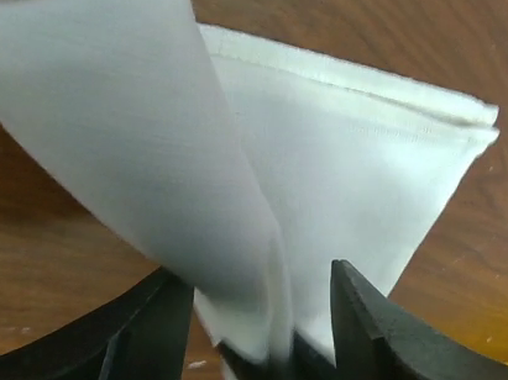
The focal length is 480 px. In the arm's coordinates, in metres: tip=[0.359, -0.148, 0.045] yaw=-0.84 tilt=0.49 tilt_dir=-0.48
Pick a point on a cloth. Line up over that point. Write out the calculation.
Cloth: at (250, 161)
Spot straight below the gripper: (253, 257)
Gap right in the picture ≈ 0.009 m
Gap up in the picture ≈ 0.022 m
Picture right, in the arm's axes = (cos(yaw), sin(yaw)) = (cos(-0.84), sin(-0.84)) = (0.667, -0.745)
Picture up, in the arm's axes = (-sin(yaw), cos(yaw)) = (0.745, 0.667)
Move = gap right × picture right + gap up × picture up = 0.009 × (0.667, -0.745) + 0.022 × (0.745, 0.667) = (0.022, 0.008) m
Goal = tip + move = (0.359, -0.148) + (0.022, 0.008) = (0.381, -0.140) m
Distance to move = √(0.022² + 0.008²) = 0.023 m
Lined up before the move (within 0.02 m)? 0.023 ≥ 0.02, so no
